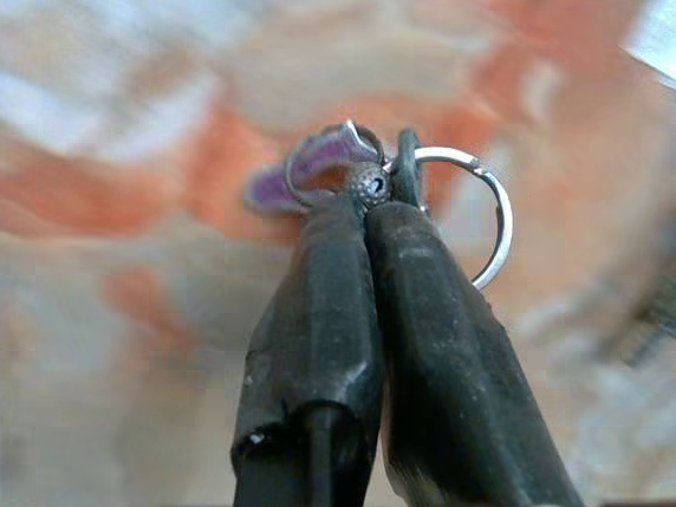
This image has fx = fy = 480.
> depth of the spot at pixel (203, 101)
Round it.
12 cm.
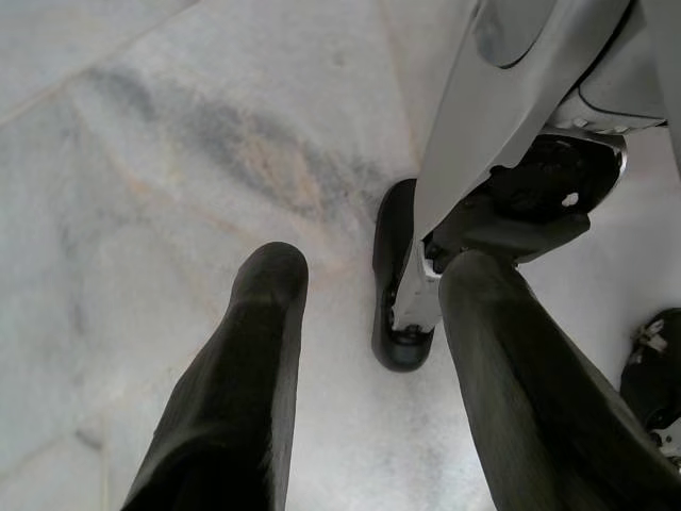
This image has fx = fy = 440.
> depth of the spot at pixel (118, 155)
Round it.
49 cm.
